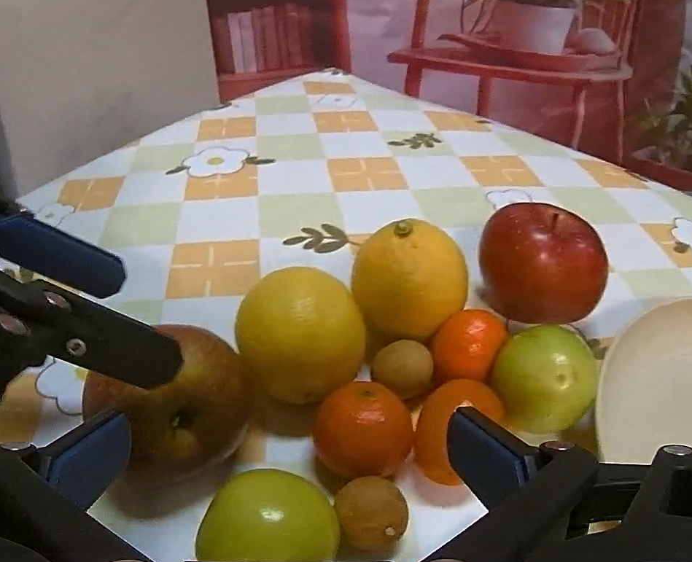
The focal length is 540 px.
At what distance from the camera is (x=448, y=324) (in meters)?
0.237

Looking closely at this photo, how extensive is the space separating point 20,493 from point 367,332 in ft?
0.660

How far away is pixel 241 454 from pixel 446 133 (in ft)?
1.176

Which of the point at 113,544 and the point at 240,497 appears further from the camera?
the point at 240,497

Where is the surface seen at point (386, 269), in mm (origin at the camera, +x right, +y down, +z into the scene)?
(18, -5, 234)

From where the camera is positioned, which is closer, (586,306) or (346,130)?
(586,306)

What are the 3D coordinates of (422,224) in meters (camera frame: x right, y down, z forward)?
(0.034, -0.025, 0.239)

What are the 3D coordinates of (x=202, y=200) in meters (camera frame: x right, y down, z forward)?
(-0.103, -0.059, 0.380)

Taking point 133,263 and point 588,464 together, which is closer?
point 588,464

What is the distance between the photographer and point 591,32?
80.3 cm

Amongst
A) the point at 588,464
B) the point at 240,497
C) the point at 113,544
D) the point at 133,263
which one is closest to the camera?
the point at 113,544

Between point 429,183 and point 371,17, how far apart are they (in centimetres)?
50.0

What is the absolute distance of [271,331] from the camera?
0.212 metres

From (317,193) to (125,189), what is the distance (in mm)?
152

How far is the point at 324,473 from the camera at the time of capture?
0.209 metres

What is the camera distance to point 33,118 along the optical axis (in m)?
1.096

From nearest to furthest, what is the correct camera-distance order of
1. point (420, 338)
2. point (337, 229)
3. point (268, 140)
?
point (420, 338) < point (337, 229) < point (268, 140)

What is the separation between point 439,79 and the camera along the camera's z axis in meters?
0.854

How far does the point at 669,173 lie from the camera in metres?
0.982

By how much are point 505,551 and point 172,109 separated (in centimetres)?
120.6

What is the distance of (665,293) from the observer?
30.0 cm

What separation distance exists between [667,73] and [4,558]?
1.121m

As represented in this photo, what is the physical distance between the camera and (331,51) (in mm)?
799
